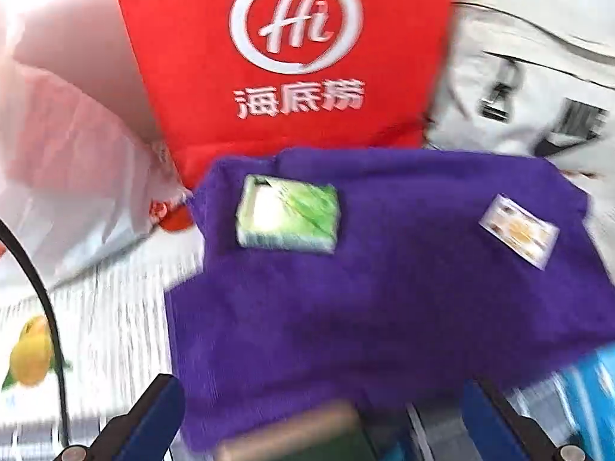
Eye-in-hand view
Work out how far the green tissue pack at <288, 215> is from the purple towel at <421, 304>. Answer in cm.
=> 12.0
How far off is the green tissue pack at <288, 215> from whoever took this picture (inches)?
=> 10.7
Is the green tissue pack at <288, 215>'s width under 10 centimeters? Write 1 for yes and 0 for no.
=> 1
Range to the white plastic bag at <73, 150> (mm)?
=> 195
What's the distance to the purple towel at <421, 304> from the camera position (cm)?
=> 27.0
